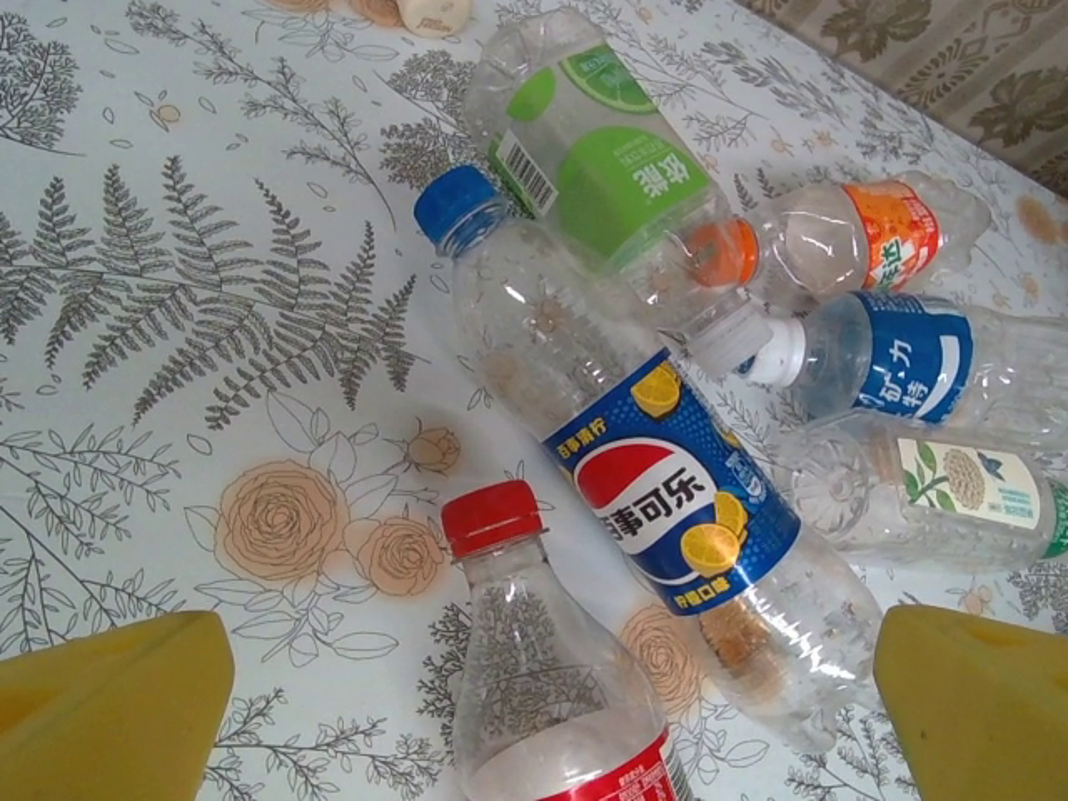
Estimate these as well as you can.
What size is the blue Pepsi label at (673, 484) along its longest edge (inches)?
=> 3.0 inches
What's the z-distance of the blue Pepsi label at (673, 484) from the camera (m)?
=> 0.206 metres
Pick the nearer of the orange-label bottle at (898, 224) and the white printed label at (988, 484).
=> the white printed label
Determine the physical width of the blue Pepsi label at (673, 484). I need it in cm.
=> 5.3 centimetres
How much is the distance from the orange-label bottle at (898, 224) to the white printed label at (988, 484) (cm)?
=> 12.4 centimetres
